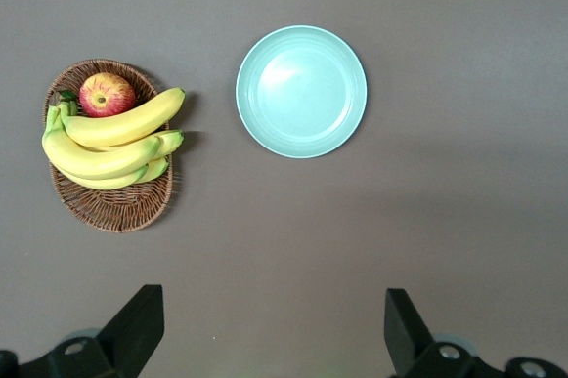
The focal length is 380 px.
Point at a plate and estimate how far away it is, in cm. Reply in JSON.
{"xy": [300, 79], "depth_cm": 58.8}
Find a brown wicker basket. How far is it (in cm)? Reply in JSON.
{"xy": [129, 208], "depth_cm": 64.0}
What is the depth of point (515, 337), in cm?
65.3
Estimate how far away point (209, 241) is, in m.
0.655
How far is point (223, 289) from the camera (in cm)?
67.2
